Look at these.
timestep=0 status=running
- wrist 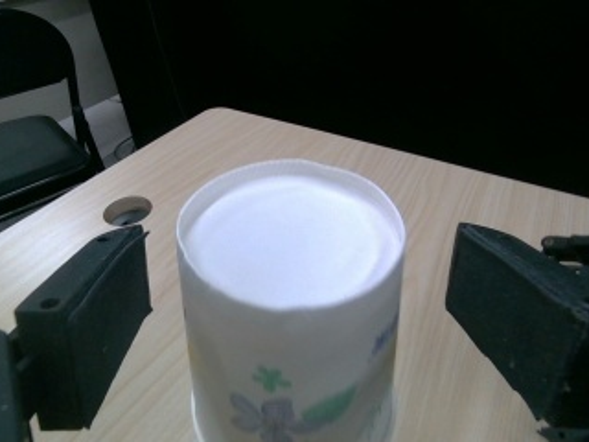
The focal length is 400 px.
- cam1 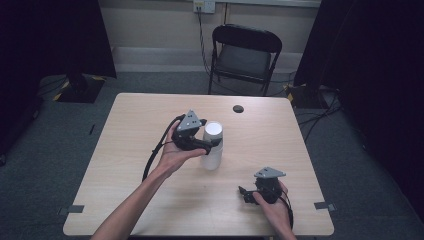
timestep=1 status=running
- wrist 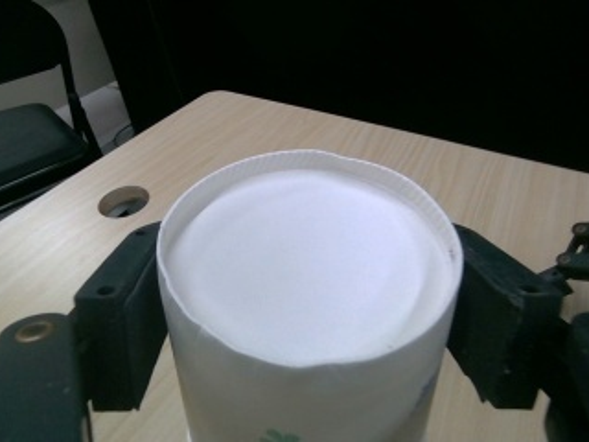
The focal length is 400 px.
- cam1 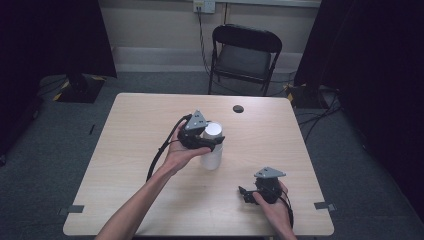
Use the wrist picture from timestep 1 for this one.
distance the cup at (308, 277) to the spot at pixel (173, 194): 336 millimeters.
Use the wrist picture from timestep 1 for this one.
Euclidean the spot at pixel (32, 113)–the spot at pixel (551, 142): 1197 millimeters.
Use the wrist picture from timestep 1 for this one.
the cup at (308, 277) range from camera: 76 millimeters.
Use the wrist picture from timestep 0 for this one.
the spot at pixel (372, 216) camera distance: 117 millimeters.
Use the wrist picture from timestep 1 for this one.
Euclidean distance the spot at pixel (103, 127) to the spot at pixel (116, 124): 62 millimeters.
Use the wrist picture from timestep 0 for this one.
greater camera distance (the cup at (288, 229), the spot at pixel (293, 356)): The cup at (288, 229).
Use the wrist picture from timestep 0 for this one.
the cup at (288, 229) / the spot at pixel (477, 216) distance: 341 millimeters.
